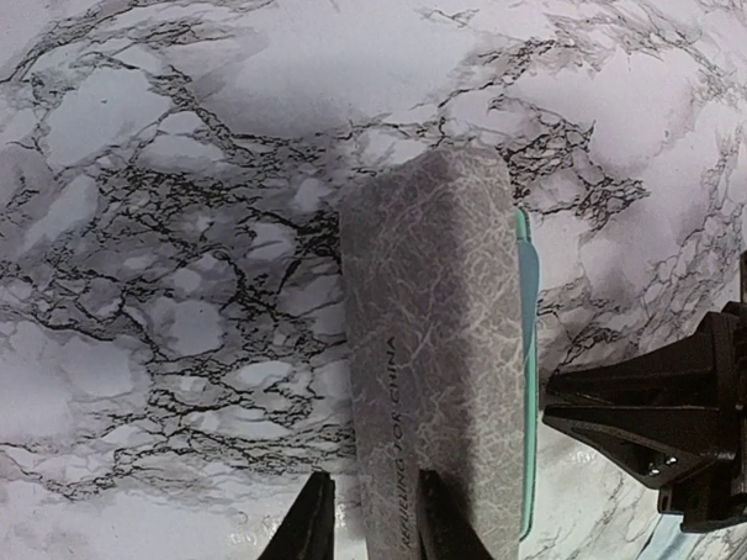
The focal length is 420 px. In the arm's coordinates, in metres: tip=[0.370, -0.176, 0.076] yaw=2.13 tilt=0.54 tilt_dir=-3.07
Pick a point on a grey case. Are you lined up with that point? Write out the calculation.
Grey case: at (430, 269)
Where the gripper would land: (328, 413)
Offset right in the image ~ 0.012 m
Offset up in the image ~ 0.053 m
Image right, in the arm's axes = (cos(yaw), sin(yaw)) = (cos(2.13), sin(2.13)) = (-0.531, 0.848)
Image up, in the arm's axes = (-sin(yaw), cos(yaw)) = (-0.848, -0.531)
Move = offset right * image right + offset up * image up = 0.012 * (-0.531, 0.848) + 0.053 * (-0.848, -0.531) = (-0.051, -0.018) m
Target = tip + move = (0.370, -0.176) + (-0.051, -0.018) = (0.319, -0.194) m
Distance to move = sqrt((-0.051)**2 + (-0.018)**2) = 0.054 m
Lined up (within 0.02 m)? 0.054 >= 0.02, so no
